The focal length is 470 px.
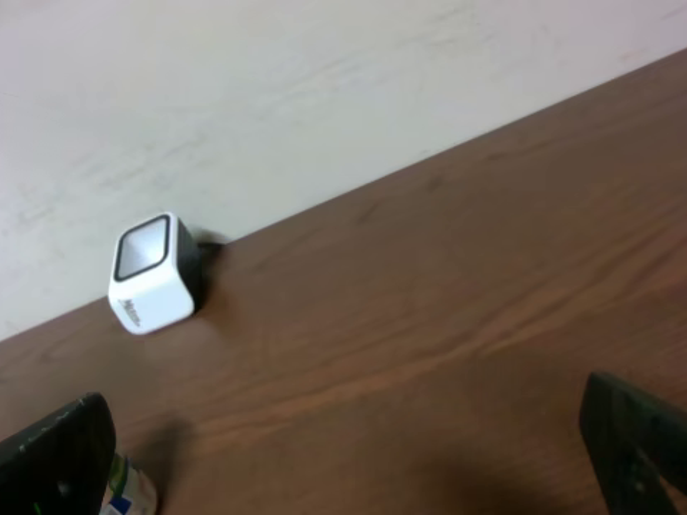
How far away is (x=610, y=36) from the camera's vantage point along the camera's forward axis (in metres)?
0.53

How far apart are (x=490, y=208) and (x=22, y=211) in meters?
0.58

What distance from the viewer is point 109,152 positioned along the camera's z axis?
22.16 inches

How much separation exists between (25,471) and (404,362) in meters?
0.28

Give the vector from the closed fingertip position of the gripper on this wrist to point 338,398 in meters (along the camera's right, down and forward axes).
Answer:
(-0.002, 0.065, 0.233)

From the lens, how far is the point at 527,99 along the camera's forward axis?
1.844 ft

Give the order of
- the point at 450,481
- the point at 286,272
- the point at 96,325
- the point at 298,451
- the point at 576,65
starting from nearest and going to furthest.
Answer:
the point at 450,481 → the point at 298,451 → the point at 286,272 → the point at 576,65 → the point at 96,325

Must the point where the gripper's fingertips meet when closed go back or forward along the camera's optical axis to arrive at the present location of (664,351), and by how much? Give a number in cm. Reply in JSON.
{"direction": "forward", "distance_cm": 16.2}

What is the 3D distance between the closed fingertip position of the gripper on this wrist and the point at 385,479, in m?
0.20

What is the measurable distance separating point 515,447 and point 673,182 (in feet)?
0.85

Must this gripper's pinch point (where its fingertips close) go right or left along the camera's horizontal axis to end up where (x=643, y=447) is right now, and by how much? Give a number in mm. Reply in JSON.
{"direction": "right", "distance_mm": 51}

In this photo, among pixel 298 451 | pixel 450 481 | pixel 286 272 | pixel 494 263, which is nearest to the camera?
pixel 450 481

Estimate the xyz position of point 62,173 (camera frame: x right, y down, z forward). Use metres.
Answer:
(-0.355, -0.106, 0.574)

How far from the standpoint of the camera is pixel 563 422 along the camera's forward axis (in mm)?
248

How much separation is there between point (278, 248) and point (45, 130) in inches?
12.35

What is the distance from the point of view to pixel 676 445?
0.228ft

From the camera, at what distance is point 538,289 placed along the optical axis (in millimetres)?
333

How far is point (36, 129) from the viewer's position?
1.785ft

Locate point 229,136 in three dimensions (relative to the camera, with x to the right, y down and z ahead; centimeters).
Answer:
(-13.9, -14.7, 56.2)

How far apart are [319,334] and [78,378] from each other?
0.30 meters

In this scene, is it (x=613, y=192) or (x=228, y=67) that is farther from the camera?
(x=228, y=67)

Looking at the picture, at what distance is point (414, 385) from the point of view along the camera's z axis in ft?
1.02

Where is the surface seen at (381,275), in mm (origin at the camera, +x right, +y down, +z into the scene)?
(34, 16, 428)

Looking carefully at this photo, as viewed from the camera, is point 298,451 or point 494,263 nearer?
point 298,451

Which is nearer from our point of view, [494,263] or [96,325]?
[494,263]

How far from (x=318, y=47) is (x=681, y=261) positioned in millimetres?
404

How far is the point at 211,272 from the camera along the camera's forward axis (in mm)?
578
